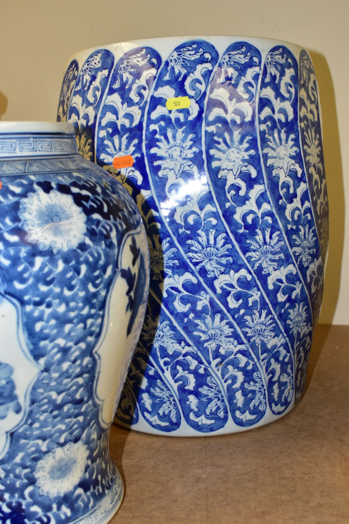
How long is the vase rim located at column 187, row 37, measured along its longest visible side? 0.261 m
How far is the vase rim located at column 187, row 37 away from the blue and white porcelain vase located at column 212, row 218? 0.203 m
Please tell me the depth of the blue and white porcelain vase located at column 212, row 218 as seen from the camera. 1.031 m
